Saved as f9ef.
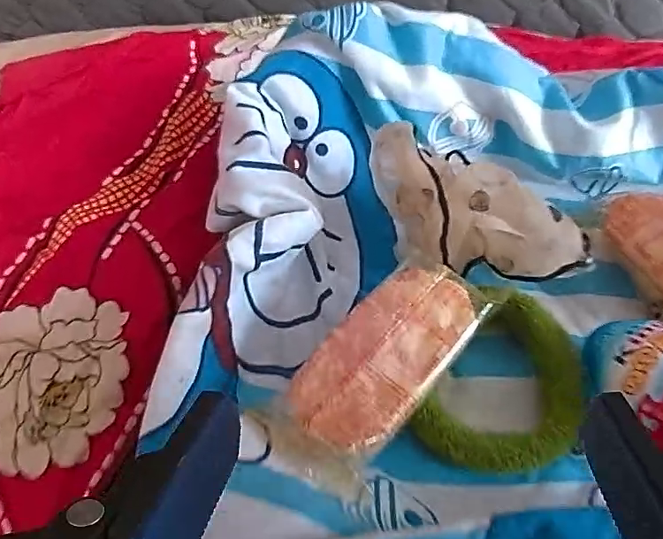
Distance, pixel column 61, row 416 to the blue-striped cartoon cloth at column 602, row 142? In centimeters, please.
approximately 28.4 cm
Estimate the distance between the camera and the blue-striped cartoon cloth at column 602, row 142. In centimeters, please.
approximately 24.4 cm
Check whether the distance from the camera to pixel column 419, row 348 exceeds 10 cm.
yes
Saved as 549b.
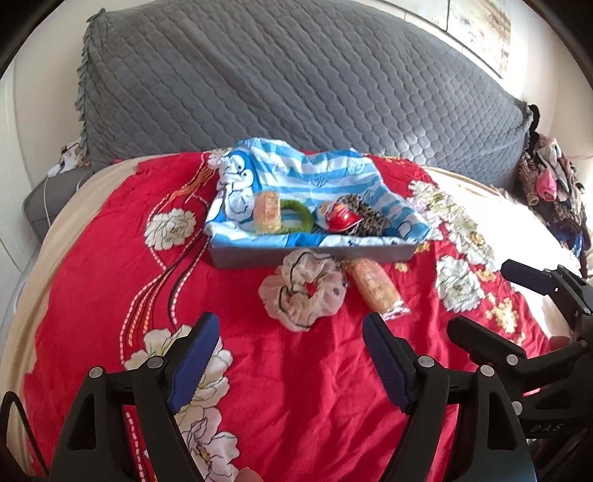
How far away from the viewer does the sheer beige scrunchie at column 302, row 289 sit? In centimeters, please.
approximately 24.6 cm
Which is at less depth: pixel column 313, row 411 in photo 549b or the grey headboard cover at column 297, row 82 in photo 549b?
pixel column 313, row 411 in photo 549b
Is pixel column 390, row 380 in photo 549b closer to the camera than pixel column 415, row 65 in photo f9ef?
yes
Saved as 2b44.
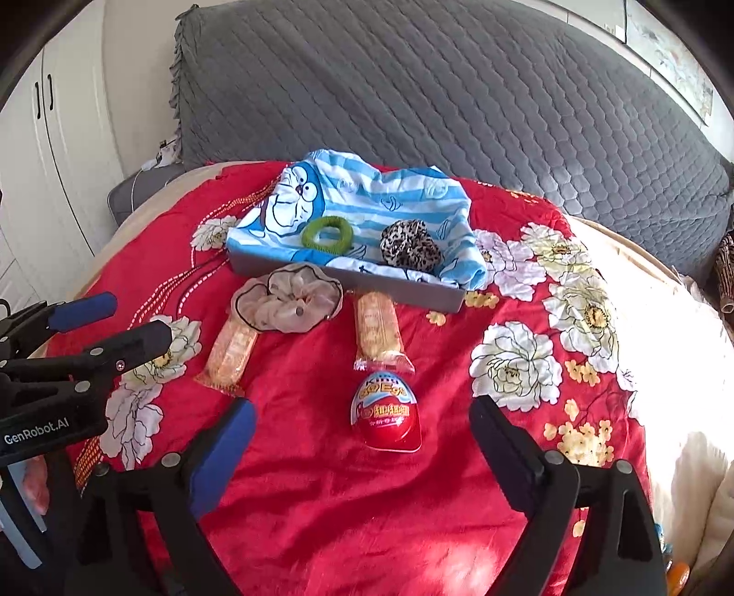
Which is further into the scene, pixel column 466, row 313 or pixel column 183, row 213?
pixel column 183, row 213
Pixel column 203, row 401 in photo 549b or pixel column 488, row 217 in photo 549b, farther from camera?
pixel column 488, row 217 in photo 549b
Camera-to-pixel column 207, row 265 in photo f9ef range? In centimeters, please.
approximately 19.4 cm
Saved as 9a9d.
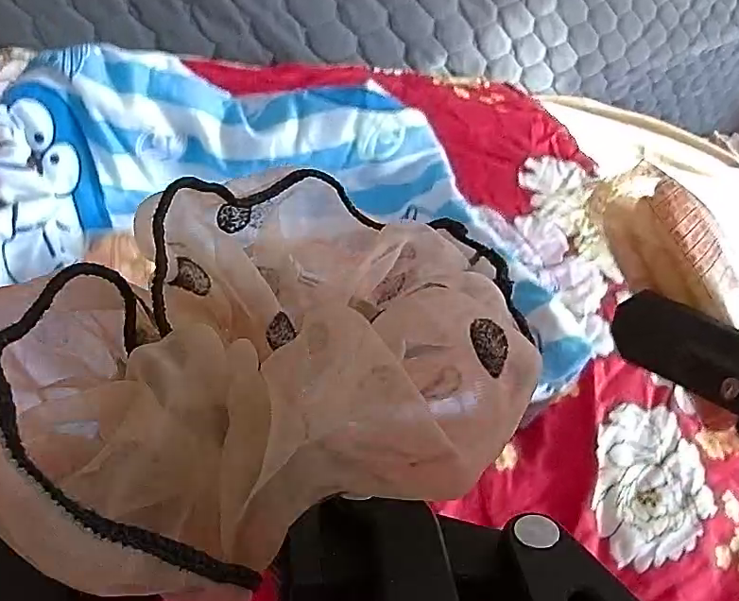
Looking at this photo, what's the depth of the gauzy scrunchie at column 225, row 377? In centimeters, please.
approximately 7.8 cm
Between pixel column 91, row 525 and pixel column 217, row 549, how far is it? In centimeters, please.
approximately 1.7 cm
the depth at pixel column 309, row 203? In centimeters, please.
approximately 11.4 cm
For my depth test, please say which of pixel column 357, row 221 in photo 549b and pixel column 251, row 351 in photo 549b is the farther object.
pixel column 357, row 221 in photo 549b
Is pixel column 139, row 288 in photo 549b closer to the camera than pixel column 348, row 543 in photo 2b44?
no
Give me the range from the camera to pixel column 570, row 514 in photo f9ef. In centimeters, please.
approximately 14.6 cm
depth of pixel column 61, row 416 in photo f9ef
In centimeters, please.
approximately 20.8 cm
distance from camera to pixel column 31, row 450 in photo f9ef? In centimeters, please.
approximately 19.8 cm
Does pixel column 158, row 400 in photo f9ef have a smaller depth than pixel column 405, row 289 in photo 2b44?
yes
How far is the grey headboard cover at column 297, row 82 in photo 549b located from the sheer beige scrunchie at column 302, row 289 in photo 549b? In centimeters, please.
approximately 59.8 cm
